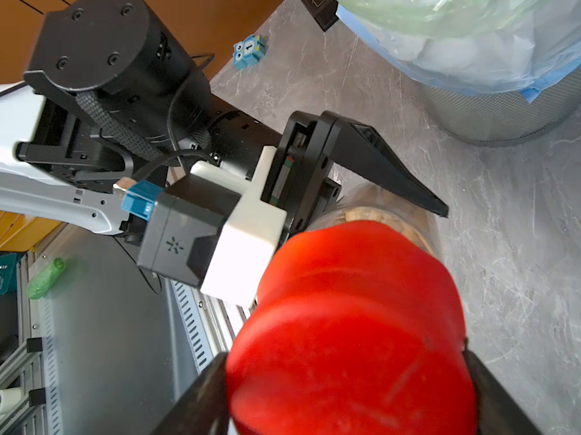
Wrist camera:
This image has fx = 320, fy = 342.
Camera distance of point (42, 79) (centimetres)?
It's 18.0 centimetres away.

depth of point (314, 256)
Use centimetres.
About 9.3 centimetres.

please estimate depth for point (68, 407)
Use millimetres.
Somewhere near 745 millimetres.

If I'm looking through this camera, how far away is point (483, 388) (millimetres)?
Close to 75 millimetres.

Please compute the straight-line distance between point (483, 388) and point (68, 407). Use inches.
Just about 34.0 inches.

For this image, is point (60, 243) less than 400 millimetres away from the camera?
no

